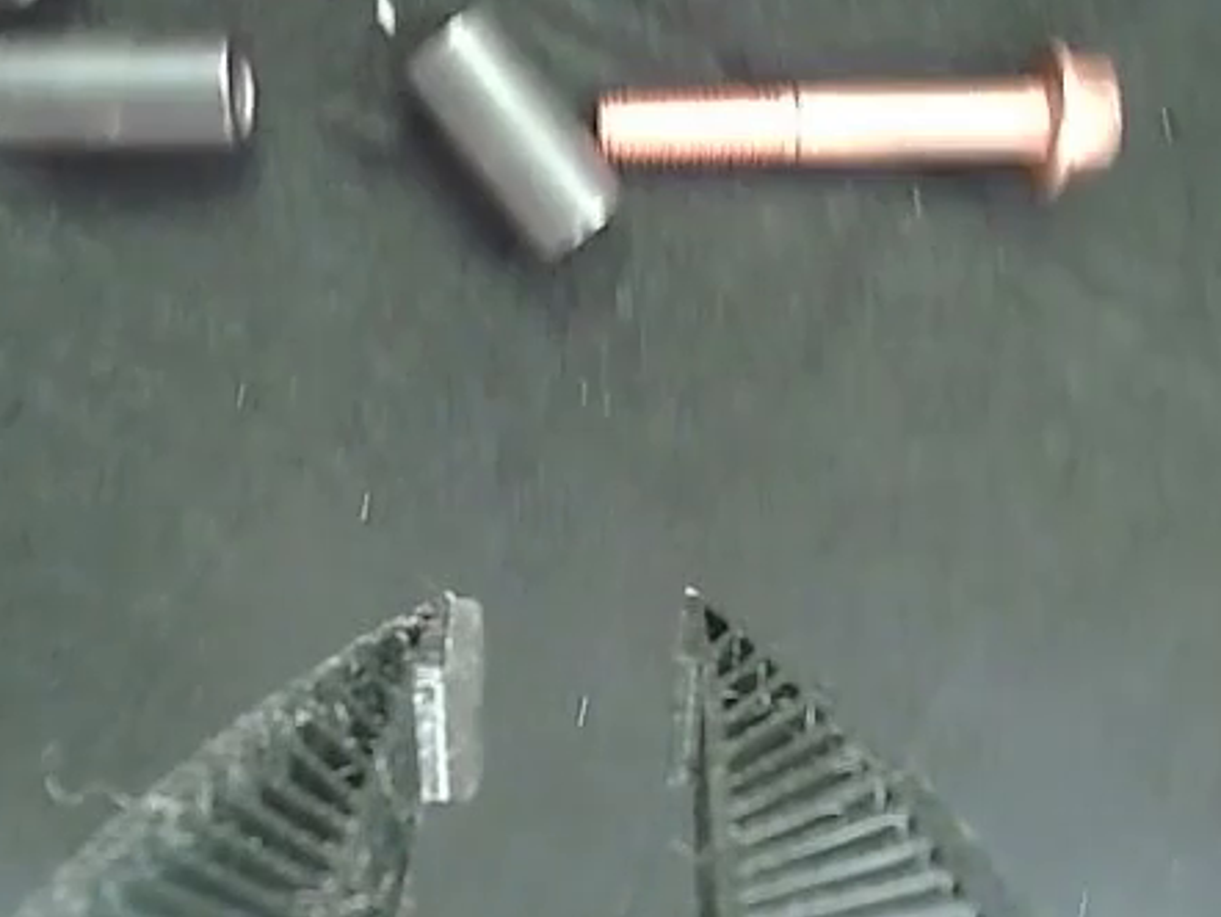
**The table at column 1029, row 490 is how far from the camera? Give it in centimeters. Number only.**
21.3

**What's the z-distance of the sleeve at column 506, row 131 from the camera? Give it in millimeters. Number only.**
185

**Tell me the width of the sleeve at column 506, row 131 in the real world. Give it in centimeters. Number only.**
1.7

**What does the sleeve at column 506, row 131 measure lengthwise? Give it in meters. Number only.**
0.037

